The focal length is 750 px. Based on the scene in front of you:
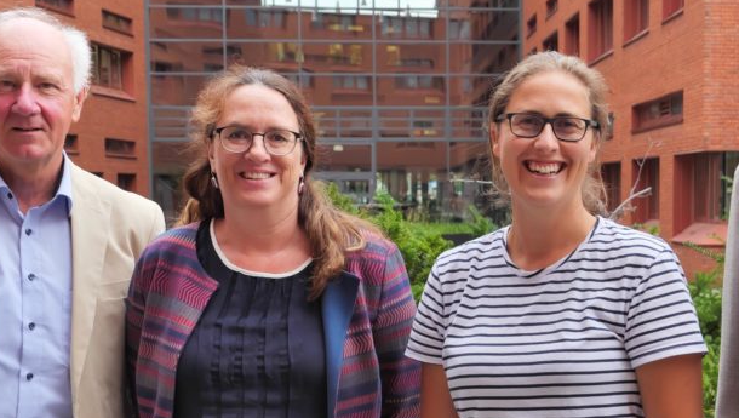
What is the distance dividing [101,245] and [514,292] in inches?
54.9

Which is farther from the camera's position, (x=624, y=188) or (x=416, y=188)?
(x=416, y=188)

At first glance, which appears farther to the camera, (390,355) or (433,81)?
(433,81)

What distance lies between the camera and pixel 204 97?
2.56 meters

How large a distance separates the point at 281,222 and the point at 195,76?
27.3 meters

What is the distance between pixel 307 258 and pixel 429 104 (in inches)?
1003

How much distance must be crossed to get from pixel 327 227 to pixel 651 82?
14.8 metres

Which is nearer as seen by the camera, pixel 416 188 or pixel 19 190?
pixel 19 190

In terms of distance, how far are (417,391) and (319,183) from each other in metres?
0.86

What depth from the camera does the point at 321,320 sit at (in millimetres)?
2416

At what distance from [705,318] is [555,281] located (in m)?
3.58

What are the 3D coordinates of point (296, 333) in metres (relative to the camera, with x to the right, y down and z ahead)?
(-0.22, 0.38, 2.38)

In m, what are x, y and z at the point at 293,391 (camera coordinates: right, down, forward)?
(-0.22, 0.55, 2.34)

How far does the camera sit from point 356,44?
27.4 m

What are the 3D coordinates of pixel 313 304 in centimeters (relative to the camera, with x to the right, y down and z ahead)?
(-17, 30, 244)

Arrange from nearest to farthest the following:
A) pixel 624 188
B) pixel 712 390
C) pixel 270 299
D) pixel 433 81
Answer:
pixel 270 299
pixel 712 390
pixel 624 188
pixel 433 81

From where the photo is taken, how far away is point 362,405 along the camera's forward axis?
2.41 m

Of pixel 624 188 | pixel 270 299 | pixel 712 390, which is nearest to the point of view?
pixel 270 299

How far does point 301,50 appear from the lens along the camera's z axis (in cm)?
2753

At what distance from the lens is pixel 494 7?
28.0 meters

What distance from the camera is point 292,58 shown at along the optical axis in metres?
27.5

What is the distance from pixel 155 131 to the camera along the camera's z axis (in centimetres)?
2906

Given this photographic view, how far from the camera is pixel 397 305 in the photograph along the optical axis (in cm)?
256
